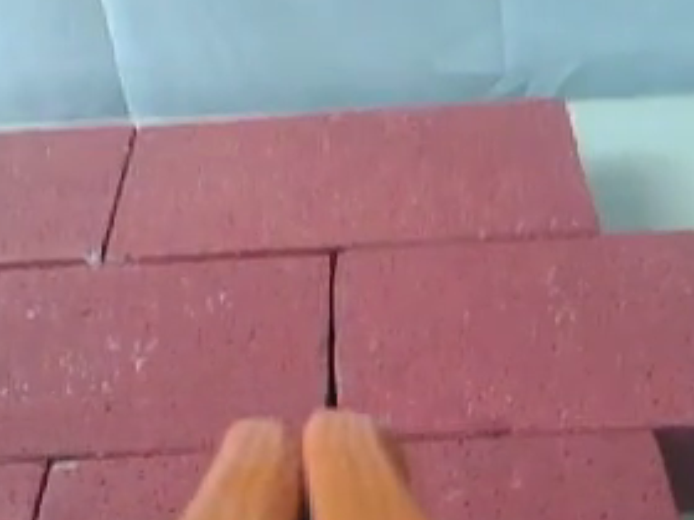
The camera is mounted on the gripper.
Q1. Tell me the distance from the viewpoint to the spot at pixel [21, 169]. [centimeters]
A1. The depth is 64.6 centimeters.

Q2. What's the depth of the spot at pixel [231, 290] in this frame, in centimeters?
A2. Roughly 56.2 centimeters.

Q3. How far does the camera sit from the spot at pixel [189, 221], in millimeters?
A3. It's 604 millimeters away.

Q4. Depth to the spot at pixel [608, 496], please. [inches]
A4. It's about 18.0 inches away.

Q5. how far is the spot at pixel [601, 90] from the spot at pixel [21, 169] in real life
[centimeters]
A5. Around 36.2 centimeters.

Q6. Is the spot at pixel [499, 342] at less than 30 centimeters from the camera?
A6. No.

